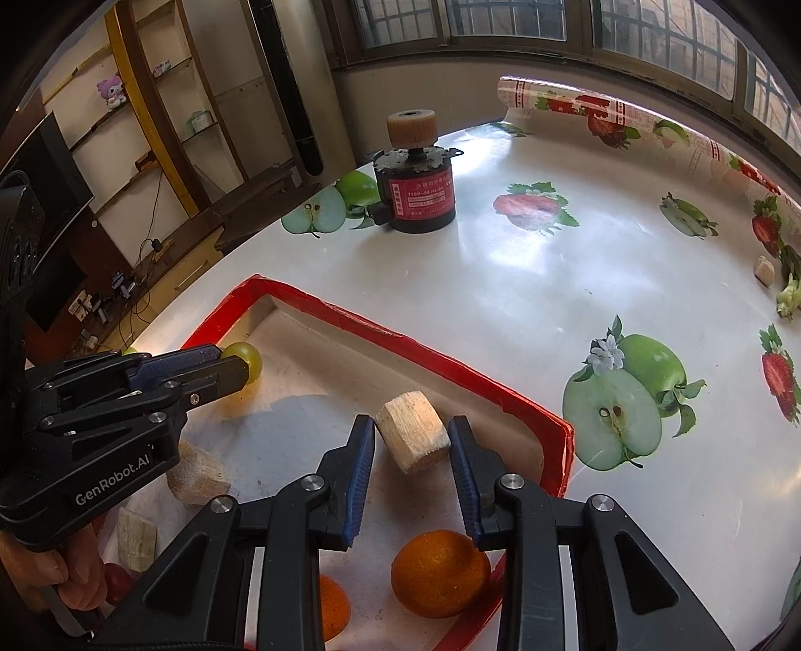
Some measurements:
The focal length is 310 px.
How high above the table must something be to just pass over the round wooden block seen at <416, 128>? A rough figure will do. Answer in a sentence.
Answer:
It reaches 0.09 meters.
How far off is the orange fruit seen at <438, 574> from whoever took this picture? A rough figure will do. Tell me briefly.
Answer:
Depth: 0.08 meters.
